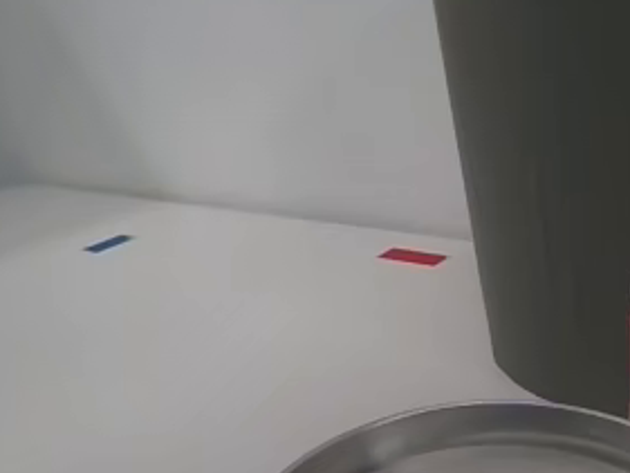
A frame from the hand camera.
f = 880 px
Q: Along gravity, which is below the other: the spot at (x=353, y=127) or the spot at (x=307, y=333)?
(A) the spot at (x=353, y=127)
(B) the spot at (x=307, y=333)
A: (B)
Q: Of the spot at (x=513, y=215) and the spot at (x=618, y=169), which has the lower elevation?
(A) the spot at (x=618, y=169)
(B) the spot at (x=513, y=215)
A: (B)
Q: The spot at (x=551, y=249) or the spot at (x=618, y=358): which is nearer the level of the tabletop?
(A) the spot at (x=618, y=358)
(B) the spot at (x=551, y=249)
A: (A)
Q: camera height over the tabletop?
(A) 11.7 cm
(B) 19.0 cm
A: (B)
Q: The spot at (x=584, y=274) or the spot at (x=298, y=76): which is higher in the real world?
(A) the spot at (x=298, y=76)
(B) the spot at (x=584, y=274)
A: (A)
